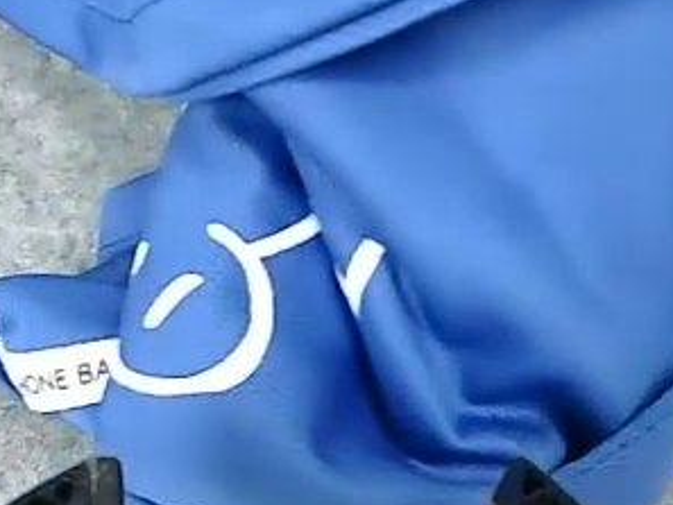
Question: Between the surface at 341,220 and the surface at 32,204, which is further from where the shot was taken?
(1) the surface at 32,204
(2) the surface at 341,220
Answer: (1) the surface at 32,204

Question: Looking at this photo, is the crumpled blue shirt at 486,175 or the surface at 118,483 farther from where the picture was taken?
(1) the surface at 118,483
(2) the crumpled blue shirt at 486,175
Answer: (2) the crumpled blue shirt at 486,175

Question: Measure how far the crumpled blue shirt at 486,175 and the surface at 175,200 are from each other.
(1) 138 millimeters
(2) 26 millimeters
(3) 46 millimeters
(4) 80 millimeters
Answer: (3) 46 millimeters

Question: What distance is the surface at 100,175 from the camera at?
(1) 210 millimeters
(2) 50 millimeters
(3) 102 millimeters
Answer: (1) 210 millimeters

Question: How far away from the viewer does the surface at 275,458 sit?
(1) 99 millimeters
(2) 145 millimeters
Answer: (2) 145 millimeters

